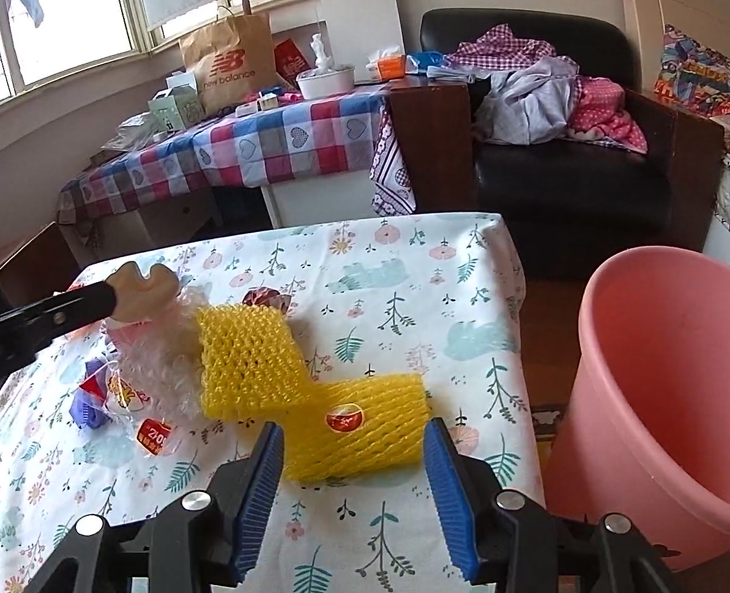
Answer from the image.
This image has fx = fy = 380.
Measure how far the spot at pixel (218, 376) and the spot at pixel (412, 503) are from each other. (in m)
0.113
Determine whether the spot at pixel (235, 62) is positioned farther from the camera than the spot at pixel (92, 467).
yes
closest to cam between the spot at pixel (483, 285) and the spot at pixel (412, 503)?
spot at pixel (412, 503)
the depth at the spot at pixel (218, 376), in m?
0.172
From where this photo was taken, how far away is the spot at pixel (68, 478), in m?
0.182
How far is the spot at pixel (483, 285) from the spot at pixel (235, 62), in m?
1.291
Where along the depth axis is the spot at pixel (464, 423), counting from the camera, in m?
0.187
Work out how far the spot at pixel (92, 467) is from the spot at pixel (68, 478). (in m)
0.026
